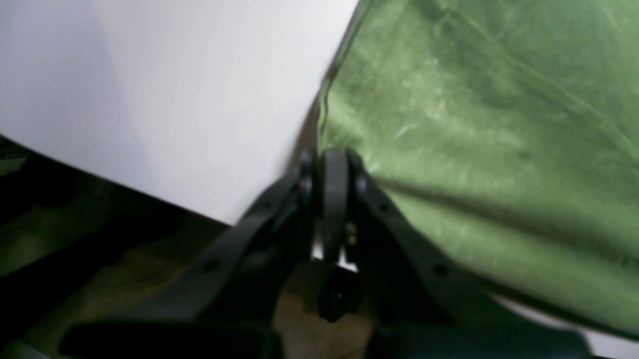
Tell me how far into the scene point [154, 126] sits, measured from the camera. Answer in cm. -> around 13.8 cm
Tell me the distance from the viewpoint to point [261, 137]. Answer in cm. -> around 14.2 cm
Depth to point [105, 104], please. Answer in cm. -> around 13.5 cm
